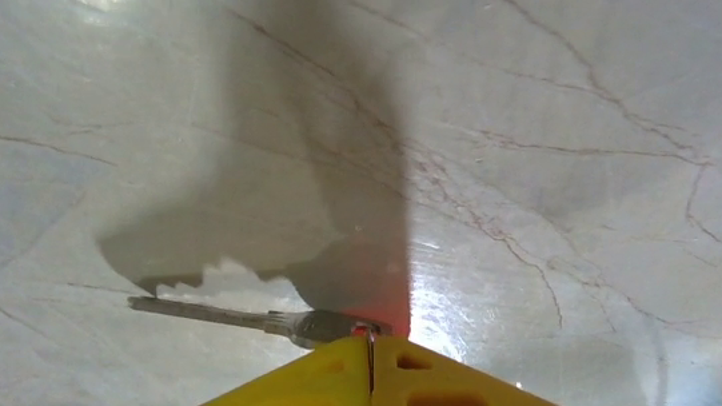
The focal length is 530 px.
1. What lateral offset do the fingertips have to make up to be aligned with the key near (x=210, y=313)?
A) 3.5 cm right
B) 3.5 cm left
B)
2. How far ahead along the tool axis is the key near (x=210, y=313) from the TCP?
2.1 cm
